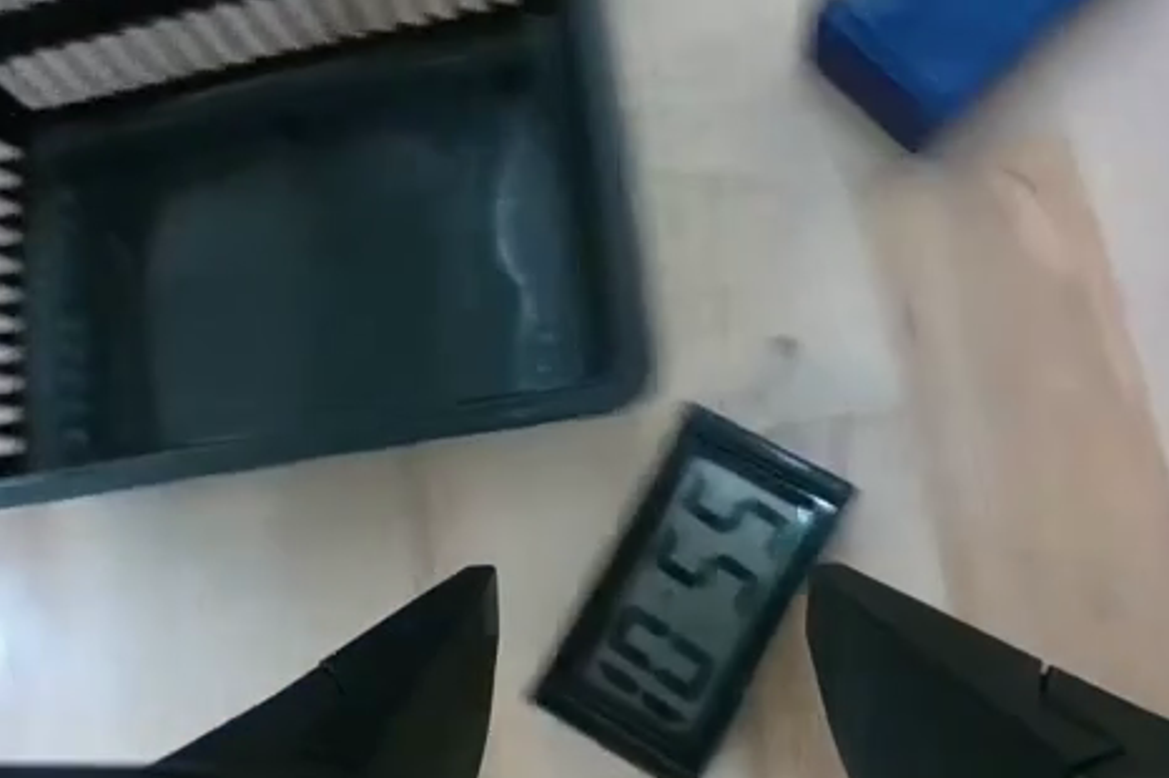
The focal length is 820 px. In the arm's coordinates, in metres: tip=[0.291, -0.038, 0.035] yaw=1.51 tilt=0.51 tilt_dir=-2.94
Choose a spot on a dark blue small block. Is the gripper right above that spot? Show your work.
Dark blue small block: pixel (934, 48)
Going straight down, the gripper lands at: (672, 588)
Error right in the image ≈ 0.050 m
Error up in the image ≈ 0.097 m
Image right, in the arm's axes = (cos(yaw), sin(yaw)) = (cos(1.51), sin(1.51)) = (0.061, 0.998)
Image up, in the arm's axes = (-sin(yaw), cos(yaw)) = (-0.998, 0.061)
Move = error right * image right + error up * image up = 0.050 * (0.061, 0.998) + 0.097 * (-0.998, 0.061) = (-0.094, 0.056) m
New position = tip + move = (0.291, -0.038) + (-0.094, 0.056) = (0.197, 0.018) m
Distance to move = sqrt((-0.094)^2 + 0.056^2) = 0.109 m
Lined up (within 0.02 m)? 0.109 >= 0.02, so no
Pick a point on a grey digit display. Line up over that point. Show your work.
Grey digit display: pixel (691, 603)
Going straight down, the gripper lands at: (672, 588)
Error right in the image ≈ 0.004 m
Error up in the image ≈ -0.003 m
Image right, in the arm's axes = (cos(yaw), sin(yaw)) = (cos(1.51), sin(1.51)) = (0.061, 0.998)
Image up, in the arm's axes = (-sin(yaw), cos(yaw)) = (-0.998, 0.061)
Move = error right * image right + error up * image up = 0.004 * (0.061, 0.998) + (-0.003) * (-0.998, 0.061) = (0.003, 0.004) m
New position = tip + move = (0.291, -0.038) + (0.003, 0.004) = (0.294, -0.034) m
Distance to move = sqrt(0.003^2 + 0.004^2) = 0.005 m
Lined up to begin with (within 0.02 m)? 0.005 < 0.02, so yes
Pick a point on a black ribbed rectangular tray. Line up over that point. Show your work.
Black ribbed rectangular tray: pixel (302, 269)
Going straight down, the gripper lands at: (672, 588)
Error right in the image ≈ -0.079 m
Error up in the image ≈ 0.068 m
Image right, in the arm's axes = (cos(yaw), sin(yaw)) = (cos(1.51), sin(1.51)) = (0.061, 0.998)
Image up, in the arm's axes = (-sin(yaw), cos(yaw)) = (-0.998, 0.061)
Move = error right * image right + error up * image up = -0.079 * (0.061, 0.998) + 0.068 * (-0.998, 0.061) = (-0.073, -0.075) m
New position = tip + move = (0.291, -0.038) + (-0.073, -0.075) = (0.218, -0.113) m
Distance to move = sqrt((-0.073)^2 + (-0.075)^2) = 0.105 m
Lined up to begin with (within 0.02 m)? 0.105 >= 0.02, so no
